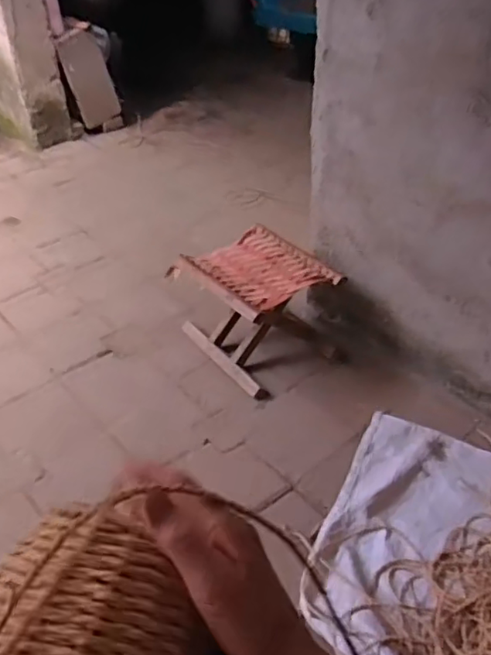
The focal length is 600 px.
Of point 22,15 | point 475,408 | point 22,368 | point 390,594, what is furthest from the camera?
point 22,15

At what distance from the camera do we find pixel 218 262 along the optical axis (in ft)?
4.716

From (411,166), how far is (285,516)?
2.380 feet

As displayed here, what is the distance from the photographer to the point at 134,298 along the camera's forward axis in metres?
1.719

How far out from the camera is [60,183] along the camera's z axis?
2430mm

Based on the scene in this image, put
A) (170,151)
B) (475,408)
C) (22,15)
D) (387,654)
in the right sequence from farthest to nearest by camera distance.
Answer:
(170,151)
(22,15)
(475,408)
(387,654)

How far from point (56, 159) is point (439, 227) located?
77.02 inches

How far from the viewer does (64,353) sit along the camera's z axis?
5.039 ft

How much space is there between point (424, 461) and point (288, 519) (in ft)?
1.059

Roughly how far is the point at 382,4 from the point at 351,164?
30.2 centimetres

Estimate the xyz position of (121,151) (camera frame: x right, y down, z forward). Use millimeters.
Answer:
(-569, -807, 2763)

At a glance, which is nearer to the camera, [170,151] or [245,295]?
[245,295]

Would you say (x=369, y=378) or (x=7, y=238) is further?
(x=7, y=238)

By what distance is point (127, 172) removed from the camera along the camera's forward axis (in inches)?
102.32

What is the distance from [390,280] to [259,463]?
1.687 ft

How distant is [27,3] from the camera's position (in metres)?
2.440

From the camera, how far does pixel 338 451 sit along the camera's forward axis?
1.275 metres

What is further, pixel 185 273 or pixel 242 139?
pixel 242 139

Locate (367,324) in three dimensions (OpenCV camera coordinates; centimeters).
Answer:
(30.6, -0.6, 150.9)

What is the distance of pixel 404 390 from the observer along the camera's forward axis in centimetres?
141.0

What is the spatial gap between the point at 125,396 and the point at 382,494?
0.612 m

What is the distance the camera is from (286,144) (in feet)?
8.806

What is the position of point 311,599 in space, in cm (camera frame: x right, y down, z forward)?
(10.8, 44.8, 97.7)
